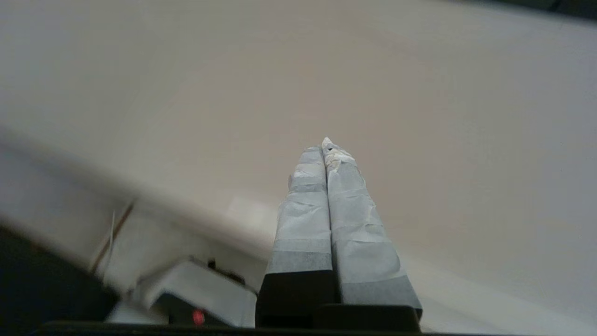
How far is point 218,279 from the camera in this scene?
877mm

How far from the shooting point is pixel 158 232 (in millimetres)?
1134

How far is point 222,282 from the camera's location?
2.855 ft
